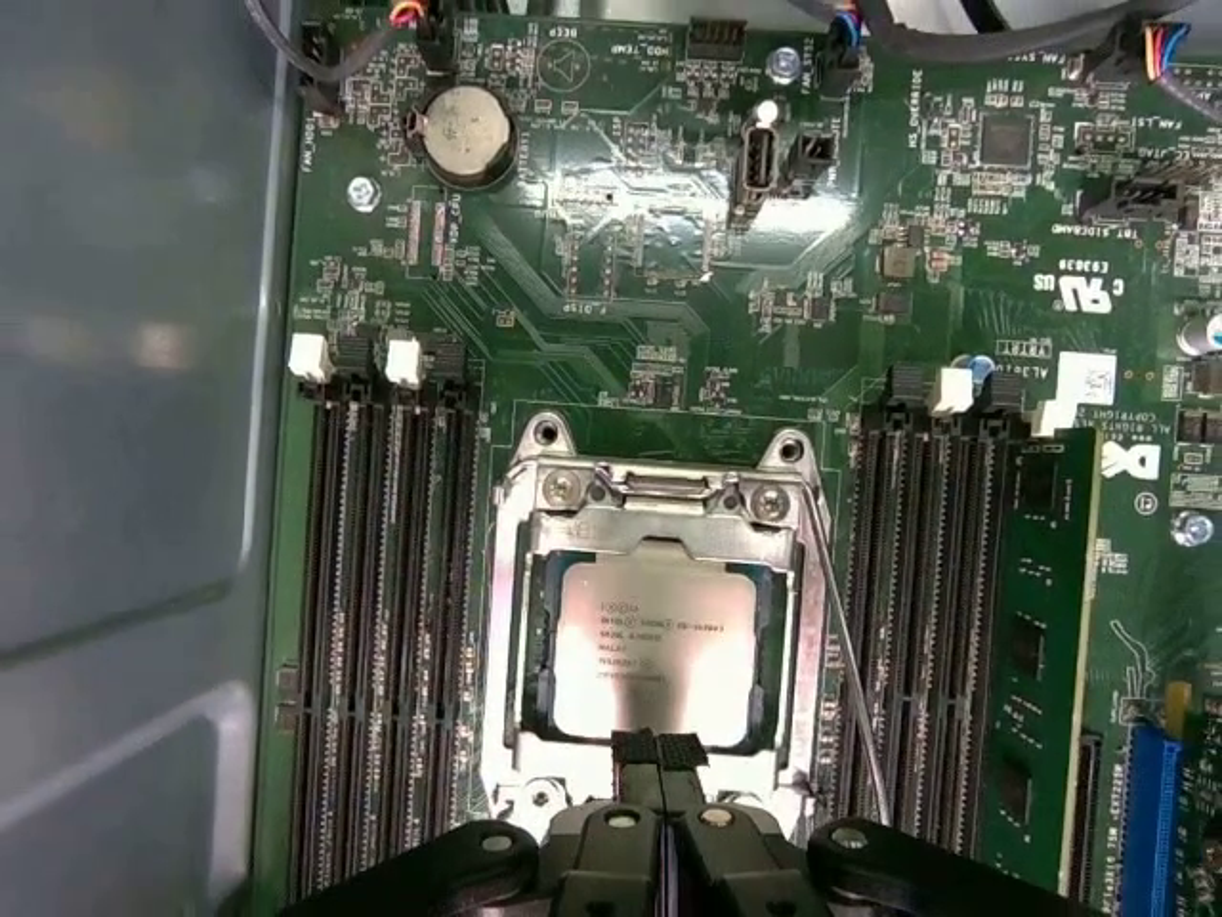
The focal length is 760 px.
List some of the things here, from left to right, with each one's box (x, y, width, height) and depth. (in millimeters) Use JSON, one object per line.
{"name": "green motherboard", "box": [254, 15, 968, 898], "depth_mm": 171}
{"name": "black RAM slot", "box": [290, 405, 52, 495], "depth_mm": 171}
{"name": "black RAM slot", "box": [307, 405, 48, 487], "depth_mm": 174}
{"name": "black RAM slot", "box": [325, 405, 51, 480], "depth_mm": 173}
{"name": "black RAM slot", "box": [342, 407, 46, 470], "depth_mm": 173}
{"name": "black RAM slot", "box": [353, 405, 52, 464], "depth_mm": 174}
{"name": "black RAM slot", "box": [363, 405, 51, 459], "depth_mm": 175}
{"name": "black RAM slot", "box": [388, 409, 45, 445], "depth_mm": 174}
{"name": "black RAM slot", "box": [399, 411, 40, 437], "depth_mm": 174}
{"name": "black RAM slot", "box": [416, 411, 40, 430], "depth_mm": 173}
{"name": "black RAM slot", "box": [426, 411, 49, 428], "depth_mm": 172}
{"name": "silver CPU processor", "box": [481, 413, 348, 424], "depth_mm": 165}
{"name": "black RAM slot", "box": [1069, 732, 33, 172], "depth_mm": 164}
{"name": "blue connector", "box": [1119, 726, 63, 191], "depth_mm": 165}

